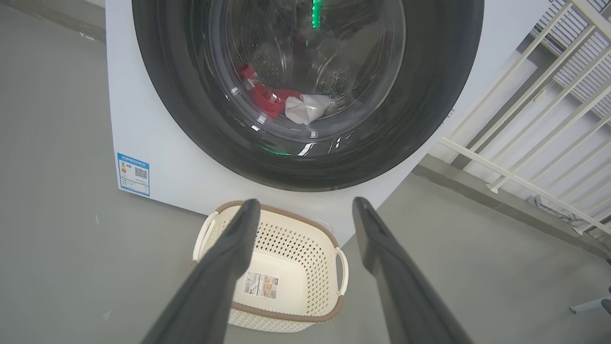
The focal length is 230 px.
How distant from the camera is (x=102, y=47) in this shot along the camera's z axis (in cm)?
104.8

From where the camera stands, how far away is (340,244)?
0.69m

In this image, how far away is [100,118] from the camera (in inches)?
29.08

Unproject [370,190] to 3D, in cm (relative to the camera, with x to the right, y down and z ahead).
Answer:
(15.1, 0.9, 54.7)

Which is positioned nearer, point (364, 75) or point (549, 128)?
point (364, 75)

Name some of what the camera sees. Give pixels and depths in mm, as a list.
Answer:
- white railing (534, 129): 1429 mm

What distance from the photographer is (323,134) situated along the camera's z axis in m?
0.47

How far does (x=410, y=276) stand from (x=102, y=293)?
23.17 inches

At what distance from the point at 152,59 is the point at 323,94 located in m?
0.32

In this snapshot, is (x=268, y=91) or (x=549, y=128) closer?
(x=268, y=91)

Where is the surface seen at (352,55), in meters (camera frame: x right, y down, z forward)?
(0.087, -0.247, 0.432)

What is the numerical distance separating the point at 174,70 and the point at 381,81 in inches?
13.58

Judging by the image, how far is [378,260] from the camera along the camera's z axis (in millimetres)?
75

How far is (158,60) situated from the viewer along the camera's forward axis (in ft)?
1.16

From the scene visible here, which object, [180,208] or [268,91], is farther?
[180,208]

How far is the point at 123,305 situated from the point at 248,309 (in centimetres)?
26.6

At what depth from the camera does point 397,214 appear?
3.498 ft

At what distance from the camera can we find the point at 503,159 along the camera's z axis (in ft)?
5.23
